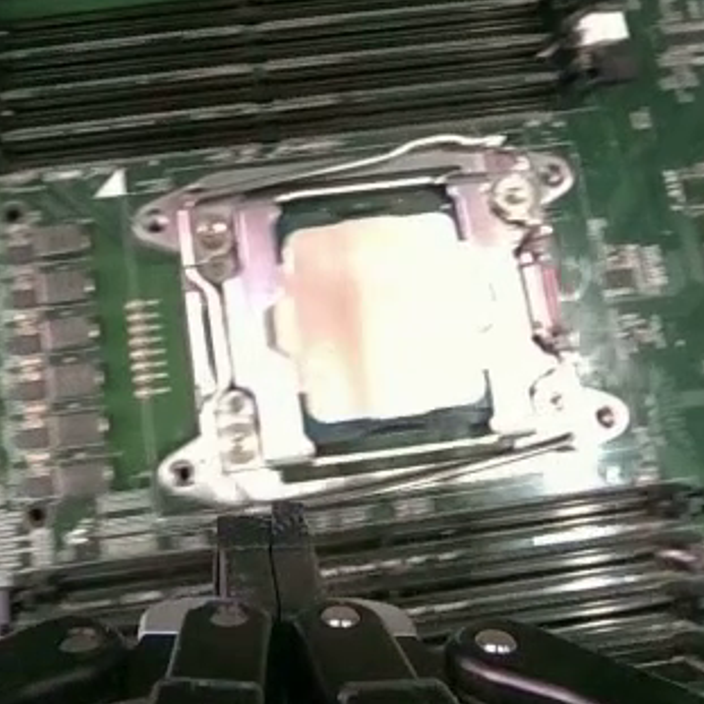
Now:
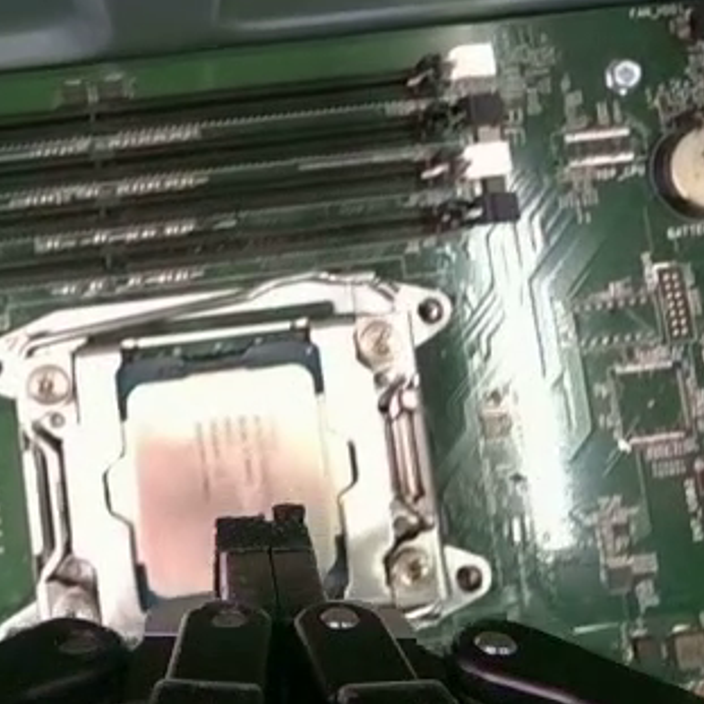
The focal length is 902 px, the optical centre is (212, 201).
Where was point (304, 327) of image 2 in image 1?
[441, 184]
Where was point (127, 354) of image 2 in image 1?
[283, 206]
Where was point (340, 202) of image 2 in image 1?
[467, 80]
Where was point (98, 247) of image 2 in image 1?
[251, 117]
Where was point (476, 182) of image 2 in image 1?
[587, 58]
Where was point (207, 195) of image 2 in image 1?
[347, 73]
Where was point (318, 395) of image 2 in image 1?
[460, 241]
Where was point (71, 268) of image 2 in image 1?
[226, 136]
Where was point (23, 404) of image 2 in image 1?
[186, 253]
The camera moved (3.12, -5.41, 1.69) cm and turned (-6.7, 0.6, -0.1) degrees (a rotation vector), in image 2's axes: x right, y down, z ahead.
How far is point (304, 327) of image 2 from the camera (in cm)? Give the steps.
In image 1: (441, 184)
Lens distortion: small
With the camera's turn undone = (441, 184) rotated by (6.7, -0.6, 0.1) degrees = (433, 78)
Parallax in y = 78 - 327 = -249 px
Pixels from centre = 78 - 201 = -123 px
Depth = (focal length * move down - pixels from centre * move ahead) / parallax = (902 * (-5.41) - (-123) * 1.69) / (-249) = (-4879.82 - (-207.87)) / (-249) = -4671.95 / (-249) = 18.8 cm
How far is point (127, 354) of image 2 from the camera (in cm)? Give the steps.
In image 1: (283, 206)
Lens distortion: small
With the camera's turn undone = (283, 206) rotated by (6.7, -0.6, 0.1) degrees = (274, 100)
Parallax in y = 100 - 354 = -254 px
Pixels from centre = 100 - 201 = -101 px
Depth = (focal length * move down - pixels from centre * move ahead) / parallax = (902 * (-5.41) - (-101) * 1.69) / (-254) = (-4879.82 - (-170.69)) / (-254) = -4709.13 / (-254) = 18.5 cm
